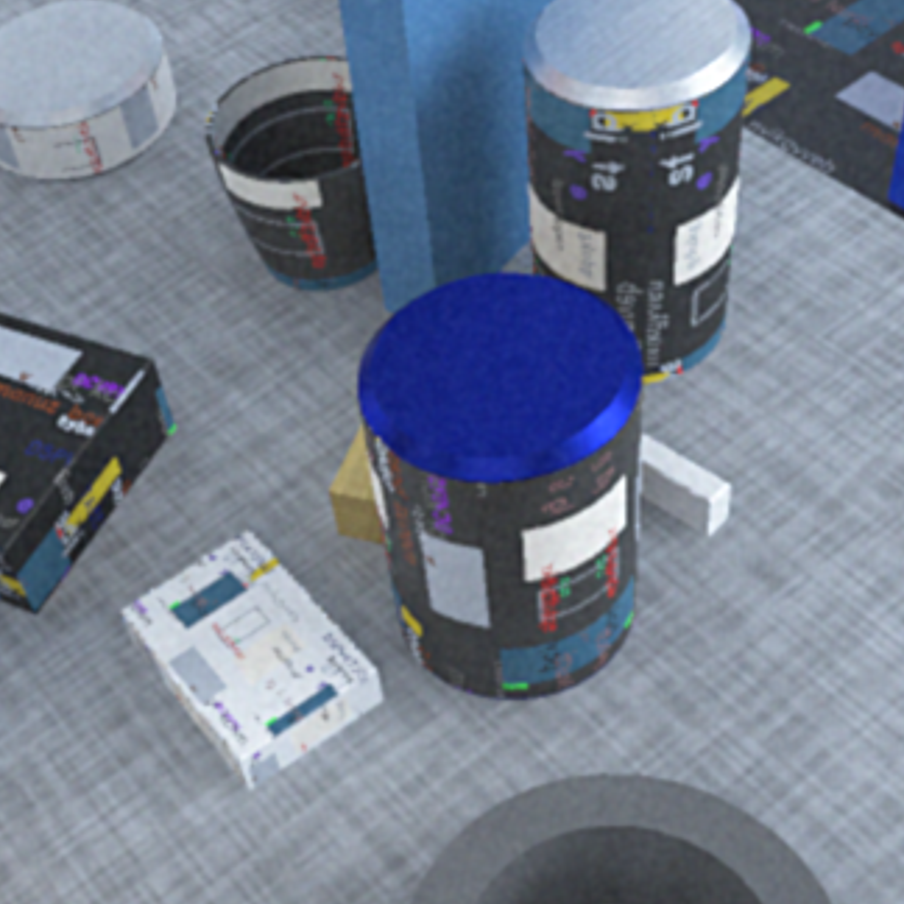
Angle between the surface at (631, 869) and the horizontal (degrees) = 90
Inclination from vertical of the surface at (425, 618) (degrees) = 0
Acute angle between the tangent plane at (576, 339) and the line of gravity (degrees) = 90
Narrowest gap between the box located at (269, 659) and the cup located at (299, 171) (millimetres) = 122
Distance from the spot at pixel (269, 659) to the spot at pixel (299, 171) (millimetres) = 229
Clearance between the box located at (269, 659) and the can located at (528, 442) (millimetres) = 15
